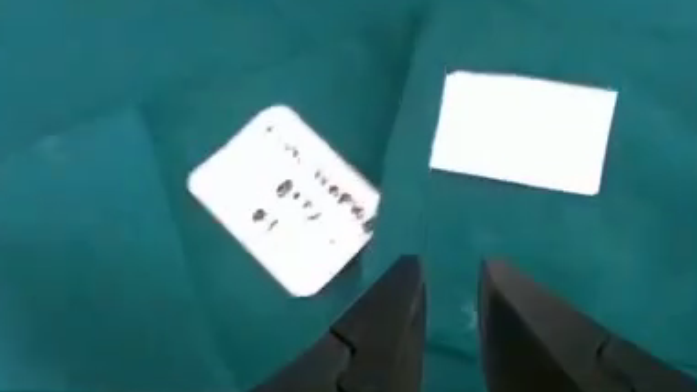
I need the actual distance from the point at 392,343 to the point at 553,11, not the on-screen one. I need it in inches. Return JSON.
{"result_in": 6.1}
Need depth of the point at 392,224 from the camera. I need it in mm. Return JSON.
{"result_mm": 162}
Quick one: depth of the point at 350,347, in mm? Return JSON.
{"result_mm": 70}
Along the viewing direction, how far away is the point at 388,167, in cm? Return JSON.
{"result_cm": 16.6}
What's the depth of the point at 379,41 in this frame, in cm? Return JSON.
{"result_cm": 18.6}
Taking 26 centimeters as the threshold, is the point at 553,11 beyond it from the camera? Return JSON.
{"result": false}
